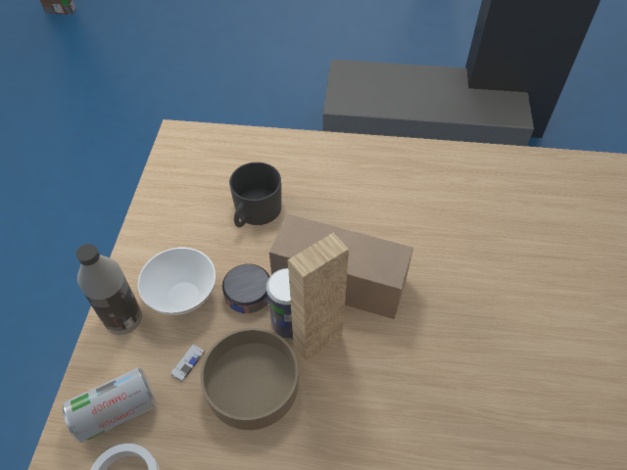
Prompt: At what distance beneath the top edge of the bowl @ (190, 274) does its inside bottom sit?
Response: 5.6 centimeters

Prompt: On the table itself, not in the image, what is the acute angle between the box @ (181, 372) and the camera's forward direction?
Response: 30°

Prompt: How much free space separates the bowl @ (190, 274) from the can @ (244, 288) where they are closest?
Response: 1.6 centimeters

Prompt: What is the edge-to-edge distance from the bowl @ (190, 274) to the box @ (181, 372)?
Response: 5.2 centimeters

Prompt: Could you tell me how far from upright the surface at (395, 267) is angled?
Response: 90°

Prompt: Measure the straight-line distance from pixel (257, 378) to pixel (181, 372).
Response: 12.2 centimeters

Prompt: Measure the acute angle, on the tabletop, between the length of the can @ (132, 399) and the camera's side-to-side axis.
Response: 29°

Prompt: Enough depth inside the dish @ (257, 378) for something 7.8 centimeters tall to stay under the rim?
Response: nope

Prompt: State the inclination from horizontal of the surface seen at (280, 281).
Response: 0°

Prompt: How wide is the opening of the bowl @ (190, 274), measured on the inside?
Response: 12.5 centimeters

